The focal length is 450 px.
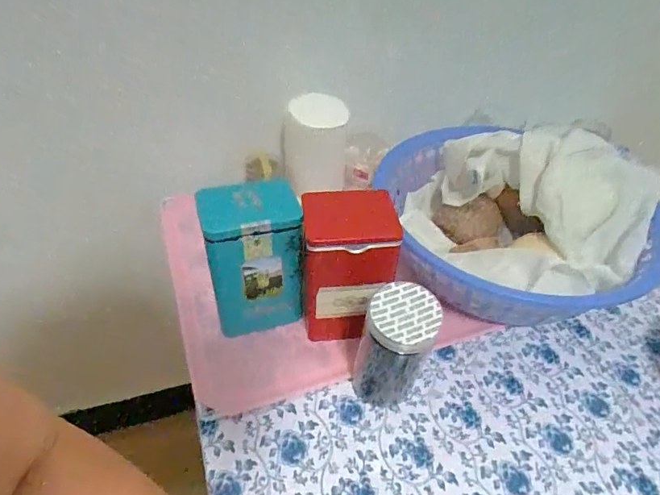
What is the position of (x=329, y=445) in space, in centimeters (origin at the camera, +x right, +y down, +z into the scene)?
(-0.1, 17.2, 38.8)

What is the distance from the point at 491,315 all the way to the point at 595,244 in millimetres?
157

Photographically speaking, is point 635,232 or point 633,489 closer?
point 633,489

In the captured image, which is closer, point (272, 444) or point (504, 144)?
point (272, 444)

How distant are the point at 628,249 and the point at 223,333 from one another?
44.6cm

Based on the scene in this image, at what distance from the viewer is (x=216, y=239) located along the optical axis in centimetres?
38.2

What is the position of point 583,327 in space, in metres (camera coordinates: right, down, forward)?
(0.283, 0.090, 0.492)

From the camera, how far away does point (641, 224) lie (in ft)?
1.598

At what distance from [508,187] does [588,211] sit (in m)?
0.094

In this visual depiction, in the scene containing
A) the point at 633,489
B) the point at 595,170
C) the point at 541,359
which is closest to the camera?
the point at 633,489

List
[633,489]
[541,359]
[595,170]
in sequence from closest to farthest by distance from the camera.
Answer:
1. [633,489]
2. [541,359]
3. [595,170]

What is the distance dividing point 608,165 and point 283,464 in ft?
1.537

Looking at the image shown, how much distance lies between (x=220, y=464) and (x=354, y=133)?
45.4 cm

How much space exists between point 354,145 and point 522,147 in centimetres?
23.9

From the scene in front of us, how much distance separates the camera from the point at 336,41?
16.81 inches

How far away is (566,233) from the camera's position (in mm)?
512

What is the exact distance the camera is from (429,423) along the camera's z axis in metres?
0.404

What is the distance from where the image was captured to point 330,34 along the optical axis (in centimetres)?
42.2

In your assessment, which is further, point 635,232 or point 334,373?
point 635,232

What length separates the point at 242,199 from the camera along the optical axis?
40.6 centimetres

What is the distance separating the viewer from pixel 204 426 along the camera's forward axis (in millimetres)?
397

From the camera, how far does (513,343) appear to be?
1.546ft

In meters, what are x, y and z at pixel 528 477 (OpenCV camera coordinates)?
(0.168, 0.195, 0.372)
